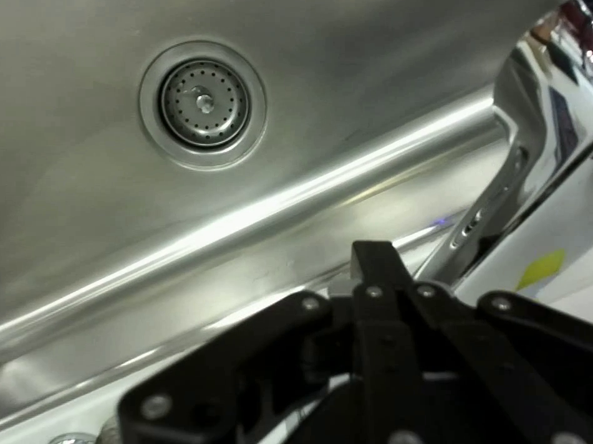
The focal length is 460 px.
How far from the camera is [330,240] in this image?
437mm

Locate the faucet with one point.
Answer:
[547, 115]

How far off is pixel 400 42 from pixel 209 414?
1.288ft

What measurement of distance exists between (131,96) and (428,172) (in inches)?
10.97

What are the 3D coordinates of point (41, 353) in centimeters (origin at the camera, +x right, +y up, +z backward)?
(-25.1, -13.0, -44.6)

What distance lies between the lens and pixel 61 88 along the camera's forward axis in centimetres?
38.6

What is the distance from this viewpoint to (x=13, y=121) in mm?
390

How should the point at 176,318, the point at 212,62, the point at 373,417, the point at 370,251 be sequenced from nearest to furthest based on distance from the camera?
the point at 373,417 → the point at 370,251 → the point at 212,62 → the point at 176,318

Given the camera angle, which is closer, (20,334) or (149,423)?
(149,423)

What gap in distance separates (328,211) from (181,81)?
0.583 ft

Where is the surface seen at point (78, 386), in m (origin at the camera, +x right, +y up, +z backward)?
(-0.210, -0.159, -0.438)

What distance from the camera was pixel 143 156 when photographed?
0.422m

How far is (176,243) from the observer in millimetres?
452

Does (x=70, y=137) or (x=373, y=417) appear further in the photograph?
(x=70, y=137)

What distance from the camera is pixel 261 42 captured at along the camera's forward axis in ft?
1.301

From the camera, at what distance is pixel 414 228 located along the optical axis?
43.4 cm

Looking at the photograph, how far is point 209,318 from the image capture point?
0.437 m

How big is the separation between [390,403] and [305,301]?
0.045 meters
